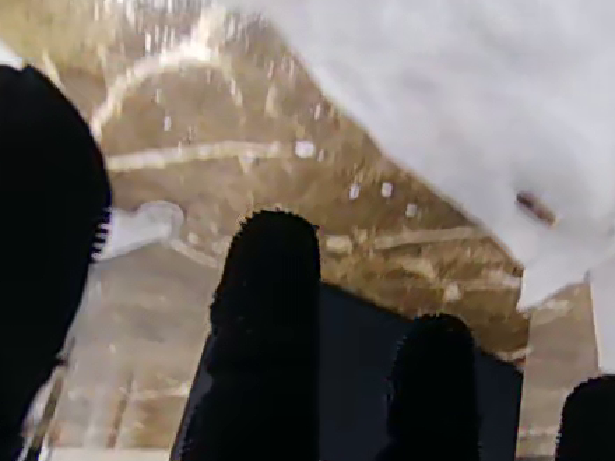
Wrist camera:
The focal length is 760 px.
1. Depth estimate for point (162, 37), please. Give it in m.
0.214 meters
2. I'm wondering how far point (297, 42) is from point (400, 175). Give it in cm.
6.5 centimeters
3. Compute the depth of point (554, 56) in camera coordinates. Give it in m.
0.169 meters
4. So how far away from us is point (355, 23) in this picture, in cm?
18.4 centimeters
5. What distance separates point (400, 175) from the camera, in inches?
9.7 inches
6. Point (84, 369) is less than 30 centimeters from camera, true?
Nope
